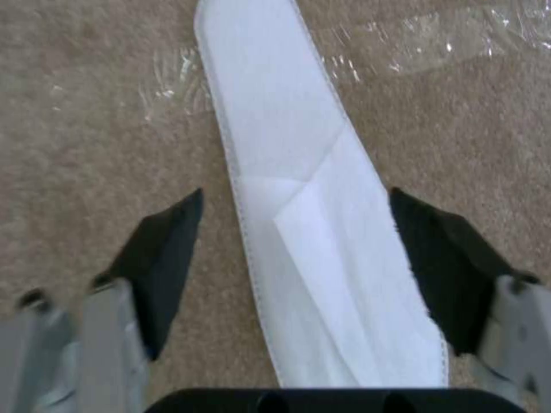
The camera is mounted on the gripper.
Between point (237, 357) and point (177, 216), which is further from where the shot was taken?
point (237, 357)
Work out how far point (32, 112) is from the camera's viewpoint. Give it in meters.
0.176
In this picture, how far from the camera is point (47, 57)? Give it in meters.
0.186
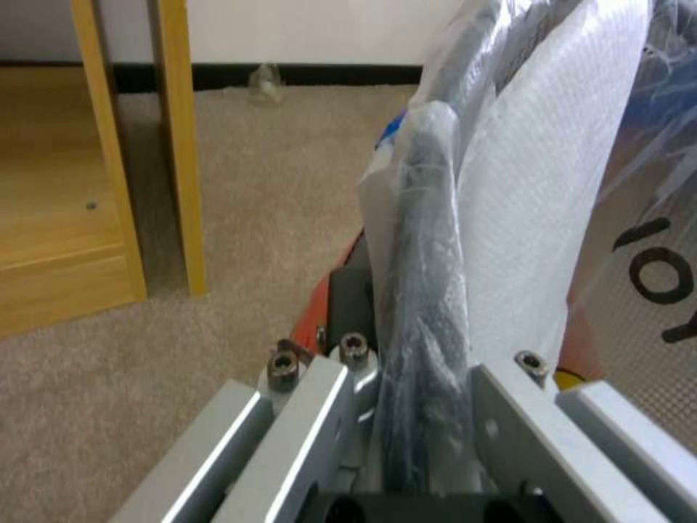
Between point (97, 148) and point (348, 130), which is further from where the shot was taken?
point (348, 130)
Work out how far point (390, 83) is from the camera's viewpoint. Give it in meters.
1.121
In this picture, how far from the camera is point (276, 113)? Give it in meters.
0.886
